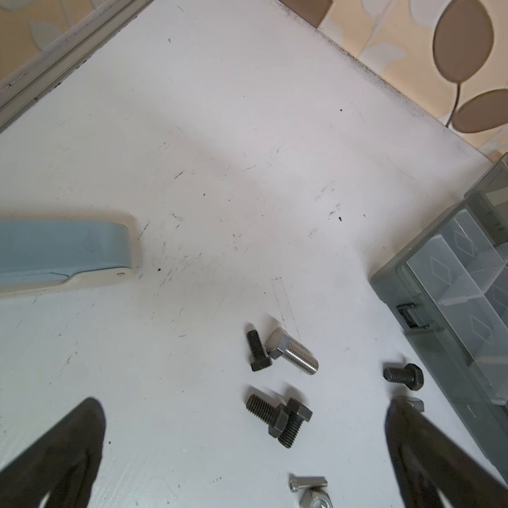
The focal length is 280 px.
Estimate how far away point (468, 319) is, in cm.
31.6
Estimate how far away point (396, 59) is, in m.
0.46
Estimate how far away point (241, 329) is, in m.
0.27
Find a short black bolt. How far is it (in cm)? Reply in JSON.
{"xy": [409, 376], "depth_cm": 28.8}
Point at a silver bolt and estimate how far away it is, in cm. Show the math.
Position in the image: (282, 346)
Edges: (269, 336), (313, 373)
Apparent size = sqrt((313 - 269)**2 + (373 - 336)**2) = 57 px
True size ~ 5.3 cm
Distance = focal length * true size / apparent size = 280 * 5.3 / 57 = 26.0 cm
